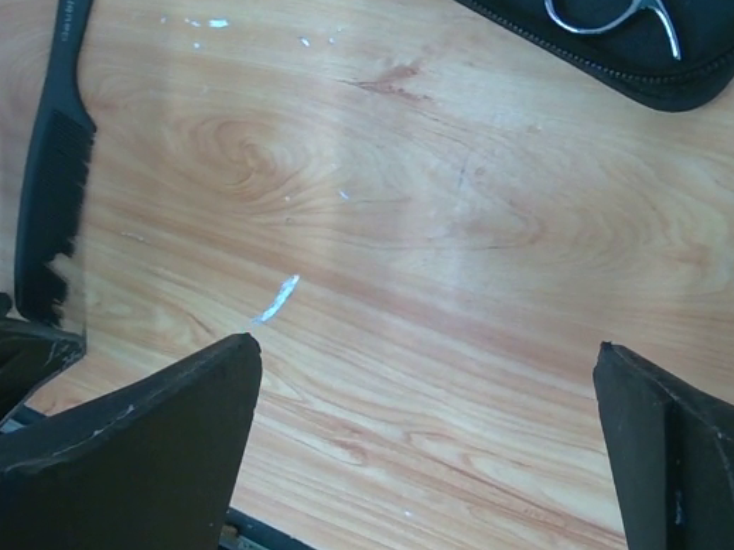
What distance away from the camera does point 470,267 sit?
205 mm

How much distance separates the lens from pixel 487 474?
222mm

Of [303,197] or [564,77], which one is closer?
[564,77]

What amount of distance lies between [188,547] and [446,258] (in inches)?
4.91

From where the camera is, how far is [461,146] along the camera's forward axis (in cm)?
19.6

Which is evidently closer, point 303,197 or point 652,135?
point 652,135

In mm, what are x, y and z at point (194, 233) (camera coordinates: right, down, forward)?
(-70, -17, 264)

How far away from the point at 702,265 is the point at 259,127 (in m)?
0.16

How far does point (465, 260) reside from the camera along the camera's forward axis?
20.5 centimetres

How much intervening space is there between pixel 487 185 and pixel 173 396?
0.12 metres

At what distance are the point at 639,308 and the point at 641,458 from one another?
0.276 ft

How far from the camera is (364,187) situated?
21.8 cm

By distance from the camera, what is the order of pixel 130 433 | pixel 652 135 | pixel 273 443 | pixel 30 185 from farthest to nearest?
pixel 30 185
pixel 273 443
pixel 652 135
pixel 130 433

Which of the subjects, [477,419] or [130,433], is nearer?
[130,433]

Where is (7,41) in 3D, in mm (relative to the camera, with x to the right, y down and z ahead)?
(-156, -103, 290)

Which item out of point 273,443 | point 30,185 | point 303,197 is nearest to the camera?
point 303,197

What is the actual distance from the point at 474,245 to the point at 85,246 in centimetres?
19.1

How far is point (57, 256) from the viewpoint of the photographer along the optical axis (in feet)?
1.02

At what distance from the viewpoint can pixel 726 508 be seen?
73 mm

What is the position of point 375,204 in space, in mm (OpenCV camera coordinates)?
(4, -25, 217)

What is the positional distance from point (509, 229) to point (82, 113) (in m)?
0.19

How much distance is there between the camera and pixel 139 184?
0.27m

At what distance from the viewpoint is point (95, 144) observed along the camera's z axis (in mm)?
279
